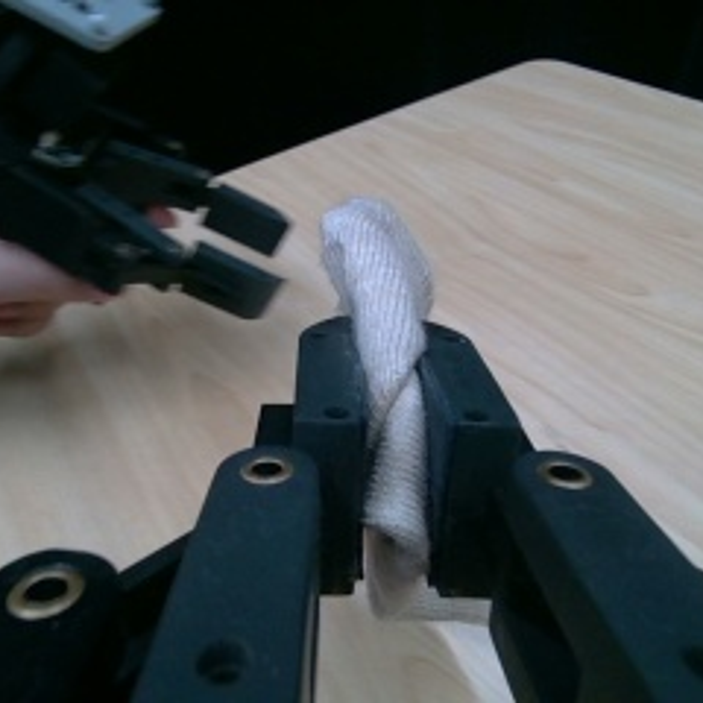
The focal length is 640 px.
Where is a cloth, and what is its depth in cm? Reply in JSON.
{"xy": [376, 268], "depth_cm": 12.3}
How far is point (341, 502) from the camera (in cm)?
8.2
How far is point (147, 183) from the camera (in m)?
0.29
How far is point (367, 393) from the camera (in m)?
0.10
